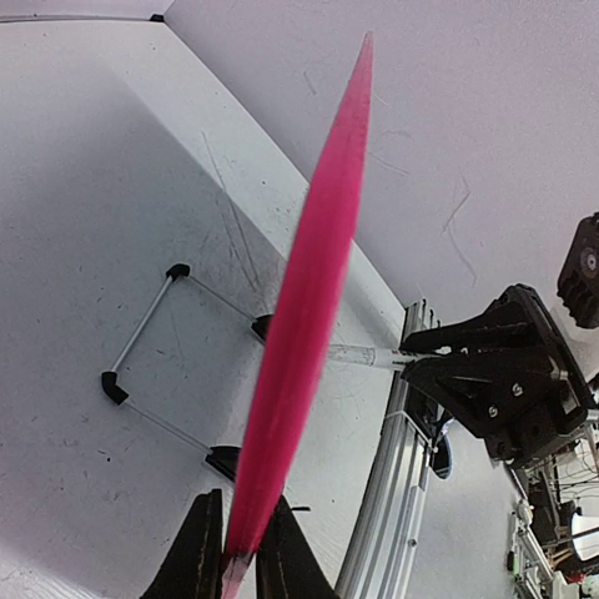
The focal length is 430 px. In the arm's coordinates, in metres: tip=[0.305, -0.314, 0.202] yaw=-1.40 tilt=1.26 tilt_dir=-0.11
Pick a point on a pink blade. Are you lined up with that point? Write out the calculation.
Pink blade: pixel (302, 321)
Where the gripper would land if lowered vertically: (34, 536)
Offset right in the image: about -0.043 m (as if seen from straight overhead; perspective puts the point's pixel right of the landing spot)
Offset up in the image: about 0.002 m
Image right, in the arm's axes = (cos(yaw), sin(yaw)) = (cos(-1.40), sin(-1.40)) = (0.170, -0.985)
Image up, in the arm's axes = (-sin(yaw), cos(yaw)) = (0.985, 0.170)
Move = offset right * image right + offset up * image up = -0.043 * (0.170, -0.985) + 0.002 * (0.985, 0.170) = (-0.005, 0.043) m
New position = tip + move = (0.305, -0.314) + (-0.005, 0.043) = (0.300, -0.271) m
Length of the move = sqrt((-0.005)^2 + 0.043^2) = 0.043 m
Lined up (within 0.02 m)? 0.043 >= 0.02, so no
